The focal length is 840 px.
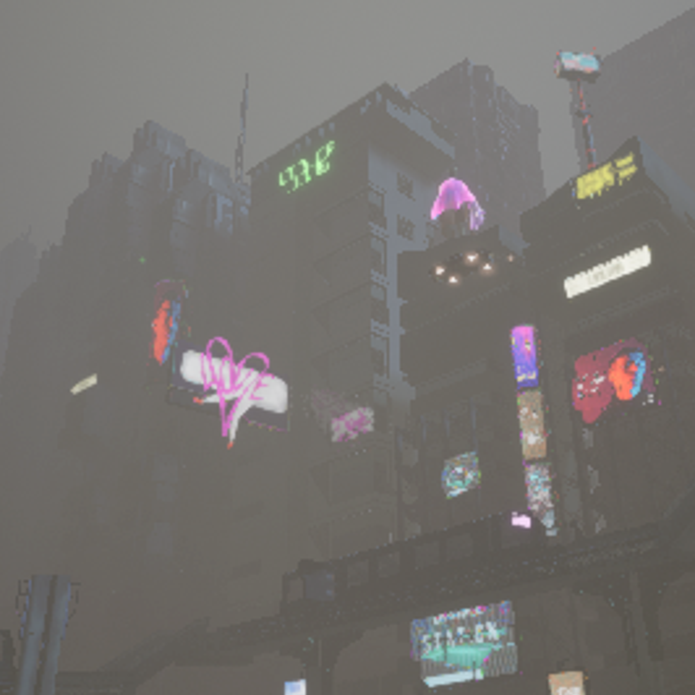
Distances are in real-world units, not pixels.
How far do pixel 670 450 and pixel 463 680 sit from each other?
74.7 feet

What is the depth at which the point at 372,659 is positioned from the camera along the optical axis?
74.8 metres

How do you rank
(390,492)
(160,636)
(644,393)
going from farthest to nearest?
(390,492), (160,636), (644,393)

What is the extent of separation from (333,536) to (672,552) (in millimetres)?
45110

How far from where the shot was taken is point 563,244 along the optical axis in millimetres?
65254

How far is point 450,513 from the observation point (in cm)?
6431

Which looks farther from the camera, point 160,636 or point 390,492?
point 390,492

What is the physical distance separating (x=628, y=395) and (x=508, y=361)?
1693 cm

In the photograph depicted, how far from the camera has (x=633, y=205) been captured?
61109 mm

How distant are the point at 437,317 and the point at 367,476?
1735cm

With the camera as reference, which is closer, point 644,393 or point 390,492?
point 644,393

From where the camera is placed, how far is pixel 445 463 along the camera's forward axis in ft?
216

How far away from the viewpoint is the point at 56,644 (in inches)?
2241

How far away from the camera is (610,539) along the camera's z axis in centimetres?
4406

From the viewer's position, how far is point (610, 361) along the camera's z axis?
2239 inches

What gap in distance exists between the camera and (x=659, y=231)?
195ft

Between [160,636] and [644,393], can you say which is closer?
[644,393]

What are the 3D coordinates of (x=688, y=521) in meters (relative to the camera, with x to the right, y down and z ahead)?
(17.94, 9.15, 41.35)

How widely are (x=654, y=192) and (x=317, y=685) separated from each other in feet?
146

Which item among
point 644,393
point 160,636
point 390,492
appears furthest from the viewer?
point 390,492

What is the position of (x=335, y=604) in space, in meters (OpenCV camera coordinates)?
(-0.14, 17.11, 57.95)

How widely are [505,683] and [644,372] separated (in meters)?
24.4

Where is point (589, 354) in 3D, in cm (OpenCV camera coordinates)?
(1775, 49, 5840)
